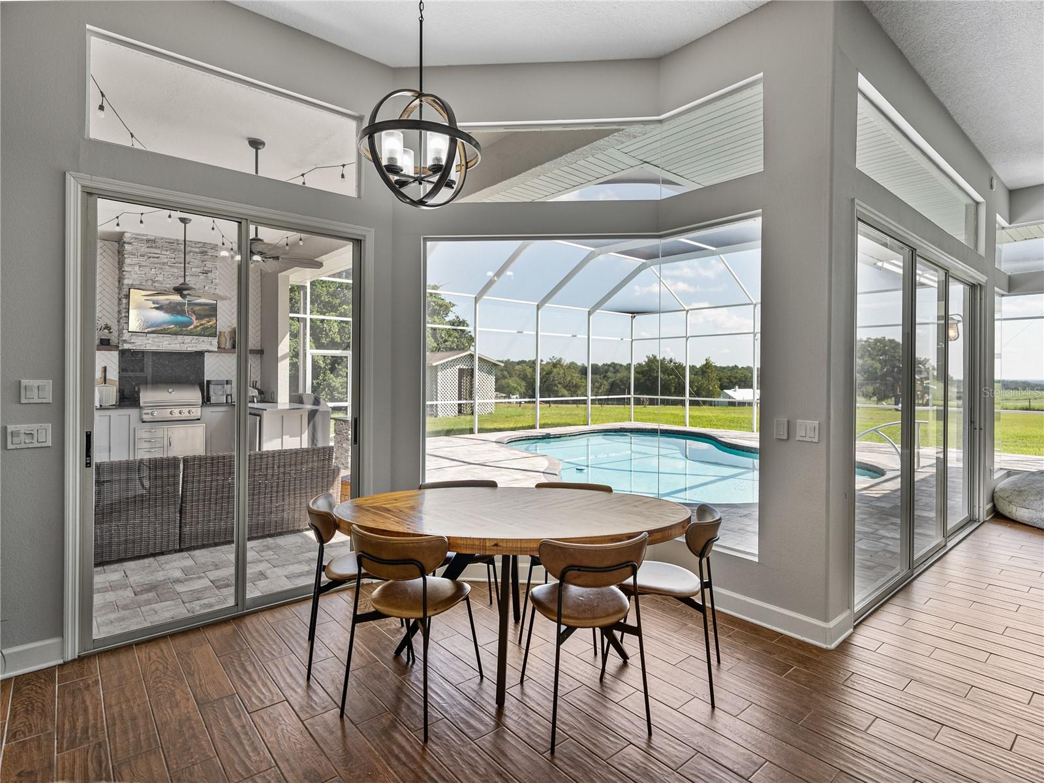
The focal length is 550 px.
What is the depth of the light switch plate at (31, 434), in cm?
258.4
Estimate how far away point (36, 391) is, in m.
2.592
